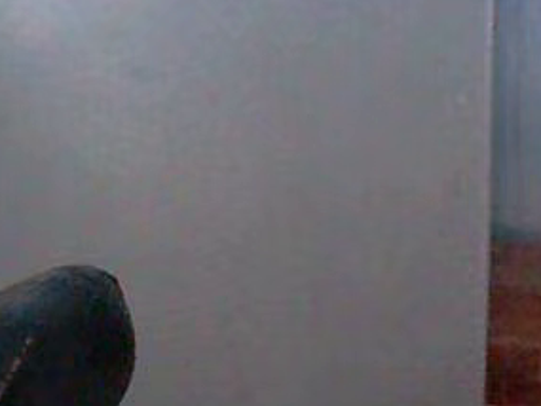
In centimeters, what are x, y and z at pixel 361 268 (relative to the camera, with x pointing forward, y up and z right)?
(56.7, -4.9, 6.8)

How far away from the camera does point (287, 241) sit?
22.14 inches

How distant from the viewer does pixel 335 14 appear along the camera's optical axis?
0.458 meters

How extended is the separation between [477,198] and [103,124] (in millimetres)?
255

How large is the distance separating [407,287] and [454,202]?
84mm

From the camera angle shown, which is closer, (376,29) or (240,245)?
(376,29)

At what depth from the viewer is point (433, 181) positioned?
514 mm

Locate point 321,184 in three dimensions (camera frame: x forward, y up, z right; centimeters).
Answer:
(52.9, 1.2, 3.5)

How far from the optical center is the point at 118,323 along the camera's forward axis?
0.332ft

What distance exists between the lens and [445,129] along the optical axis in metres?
0.492

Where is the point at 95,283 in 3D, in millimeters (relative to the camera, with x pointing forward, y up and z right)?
(97, -10, -22)

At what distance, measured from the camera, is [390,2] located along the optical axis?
1.474 feet

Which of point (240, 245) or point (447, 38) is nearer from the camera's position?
point (447, 38)

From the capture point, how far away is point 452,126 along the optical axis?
489 mm

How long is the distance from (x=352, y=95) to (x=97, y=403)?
0.409m

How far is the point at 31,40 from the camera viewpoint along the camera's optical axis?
0.500m

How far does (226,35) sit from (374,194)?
14.5cm

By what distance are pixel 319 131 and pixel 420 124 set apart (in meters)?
0.065

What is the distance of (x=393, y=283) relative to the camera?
57.1 cm

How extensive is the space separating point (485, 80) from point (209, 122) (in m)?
0.177
